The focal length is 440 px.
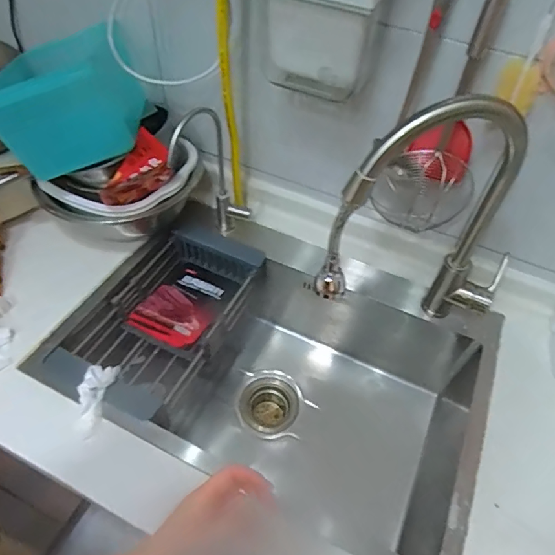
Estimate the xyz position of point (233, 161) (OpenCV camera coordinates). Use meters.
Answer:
(-0.081, -0.216, 0.813)

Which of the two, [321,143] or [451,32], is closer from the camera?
[451,32]

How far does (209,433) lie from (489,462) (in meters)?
0.47

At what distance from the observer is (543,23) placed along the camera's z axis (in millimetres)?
483

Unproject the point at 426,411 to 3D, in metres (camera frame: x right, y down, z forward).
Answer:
(0.284, 0.255, 0.825)

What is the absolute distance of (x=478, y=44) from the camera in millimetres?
509

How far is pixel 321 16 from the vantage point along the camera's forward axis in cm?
52.7

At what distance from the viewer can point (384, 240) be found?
808mm

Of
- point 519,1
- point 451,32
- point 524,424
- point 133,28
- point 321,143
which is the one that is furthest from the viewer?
point 321,143

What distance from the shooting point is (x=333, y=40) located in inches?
21.31

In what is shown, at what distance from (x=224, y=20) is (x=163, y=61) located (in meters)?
0.24

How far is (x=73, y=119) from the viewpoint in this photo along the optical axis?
0.69 m

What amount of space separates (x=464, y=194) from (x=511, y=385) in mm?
299

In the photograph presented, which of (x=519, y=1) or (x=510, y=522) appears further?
(x=510, y=522)

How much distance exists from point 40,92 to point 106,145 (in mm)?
214

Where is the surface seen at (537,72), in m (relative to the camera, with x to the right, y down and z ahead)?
(0.313, -0.247, 0.520)

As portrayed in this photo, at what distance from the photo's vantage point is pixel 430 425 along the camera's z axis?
799 millimetres

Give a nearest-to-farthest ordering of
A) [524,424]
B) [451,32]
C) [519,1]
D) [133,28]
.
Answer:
[519,1] < [451,32] < [524,424] < [133,28]

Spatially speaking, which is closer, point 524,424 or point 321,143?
point 524,424

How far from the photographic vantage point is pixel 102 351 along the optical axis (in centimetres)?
75.0

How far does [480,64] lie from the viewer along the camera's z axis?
0.54 m

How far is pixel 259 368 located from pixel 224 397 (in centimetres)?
9.6

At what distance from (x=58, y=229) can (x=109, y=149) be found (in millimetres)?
174
